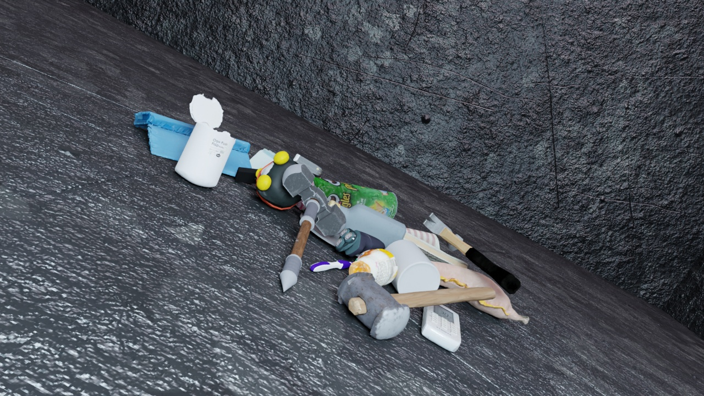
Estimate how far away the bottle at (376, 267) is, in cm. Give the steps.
Opposite edges: (348, 268), (397, 268)
Physical span ≈ 8.1 cm
Apparent span = 397 − 348 = 49 px
Focal length ≈ 500 px
Depth = focal length × physical span / apparent span = 500 × 8.1 / 49 = 82.7 cm
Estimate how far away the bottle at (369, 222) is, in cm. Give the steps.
Opposite edges: (340, 208), (404, 235)
Physical span ≈ 13.8 cm
Apparent span = √((404 − 340)² + (235 − 208)²) = 69 px
Depth = focal length × physical span / apparent span = 500 × 13.8 / 69 = 100.0 cm
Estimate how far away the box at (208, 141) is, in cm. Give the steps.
Opposite edges: (216, 98), (196, 185)
Physical span ≈ 16.0 cm
Apparent span = √((216 − 196)² + (185 − 98)²) = 89 px
Depth = focal length × physical span / apparent span = 500 × 16.0 / 89 = 89.9 cm
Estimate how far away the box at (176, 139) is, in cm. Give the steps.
Opposite edges: (134, 126), (250, 162)
Physical span ≈ 25.1 cm
Apparent span = √((250 − 134)² + (162 − 126)²) = 121 px
Depth = focal length × physical span / apparent span = 500 × 25.1 / 121 = 103.7 cm
